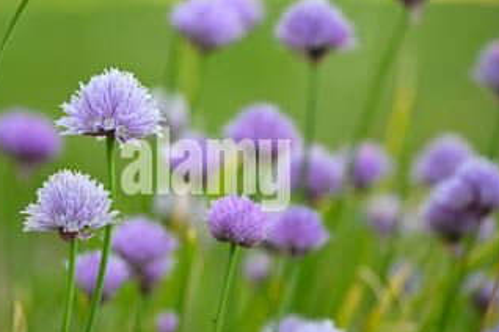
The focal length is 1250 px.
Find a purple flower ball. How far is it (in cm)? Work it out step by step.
Location: (112, 108)
Endpoints: (61, 108), (157, 110)
Size in pixels = √((157 − 61)² + (110 − 108)²) = 96 px
Real size ≈ 3.1 cm
Depth = focal length × real size / size in pixels = 1250 × 3.1 / 96 = 40.4 cm
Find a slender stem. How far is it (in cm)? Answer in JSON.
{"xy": [99, 284], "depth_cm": 42.2}
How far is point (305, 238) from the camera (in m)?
0.533
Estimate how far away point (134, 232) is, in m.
0.537
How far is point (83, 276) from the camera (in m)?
0.516
